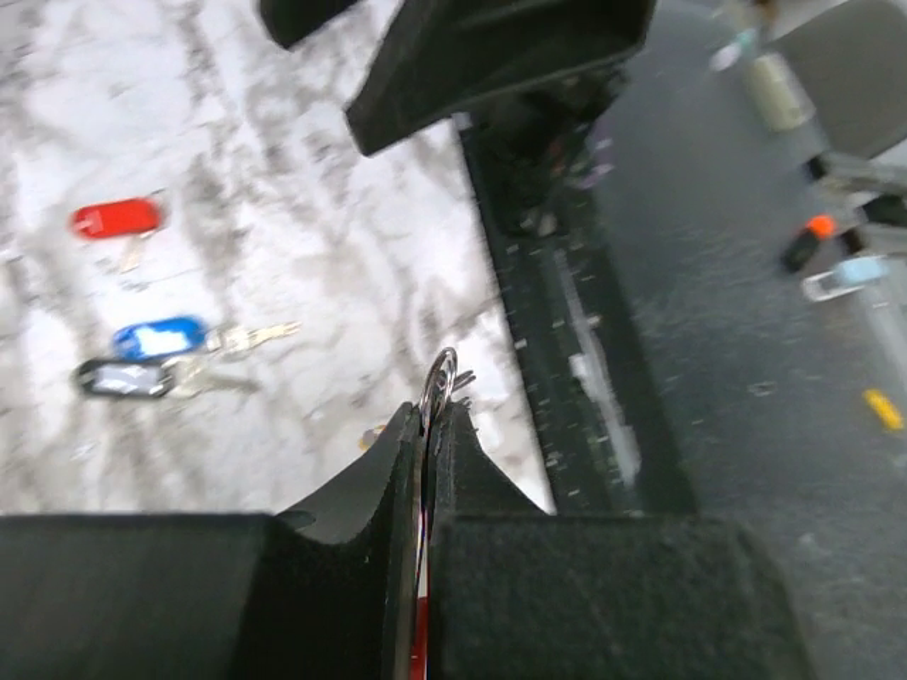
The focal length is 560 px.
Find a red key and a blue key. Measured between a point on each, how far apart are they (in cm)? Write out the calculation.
Red key: at (133, 216), depth ≈ 33.9 cm
Blue key: at (180, 333), depth ≈ 32.8 cm
Offset across the image ≈ 8.1 cm
Depth offset = 33.9 − 32.8 = 1.1 cm
Straight-line distance = √(offset across the image² + depth offset²) = √(8.1² + 1.1²) = 8.2 cm
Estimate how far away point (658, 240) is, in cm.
54.4
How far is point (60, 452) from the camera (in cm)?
28.4
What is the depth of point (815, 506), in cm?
49.6
